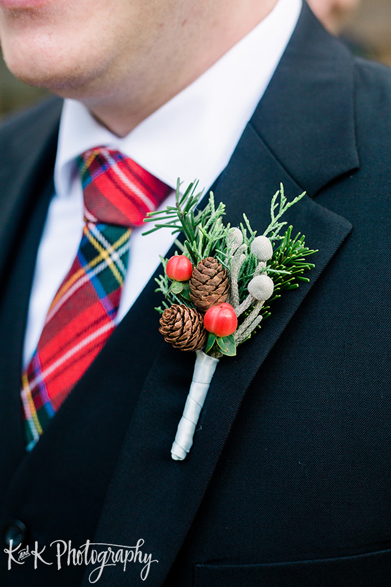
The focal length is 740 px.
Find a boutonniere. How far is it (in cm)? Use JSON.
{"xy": [221, 285], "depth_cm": 34.1}
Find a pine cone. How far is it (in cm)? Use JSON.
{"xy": [208, 284], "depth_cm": 33.9}
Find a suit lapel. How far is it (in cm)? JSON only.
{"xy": [165, 389], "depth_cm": 36.8}
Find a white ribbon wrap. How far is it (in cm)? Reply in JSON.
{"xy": [193, 404], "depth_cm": 35.3}
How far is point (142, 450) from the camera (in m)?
0.36
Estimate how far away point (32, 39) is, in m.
0.40
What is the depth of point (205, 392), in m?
0.35
